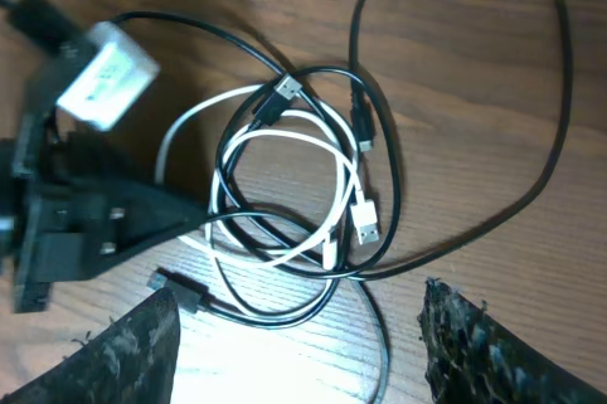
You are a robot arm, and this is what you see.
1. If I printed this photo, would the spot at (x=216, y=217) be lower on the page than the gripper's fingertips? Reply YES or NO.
NO
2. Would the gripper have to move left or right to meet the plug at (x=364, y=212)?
right
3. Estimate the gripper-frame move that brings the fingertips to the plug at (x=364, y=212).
right by 44 mm, down by 50 mm and forward by 152 mm
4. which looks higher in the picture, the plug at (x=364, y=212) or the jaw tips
the plug at (x=364, y=212)
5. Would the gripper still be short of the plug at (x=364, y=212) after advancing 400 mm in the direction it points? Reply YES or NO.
NO
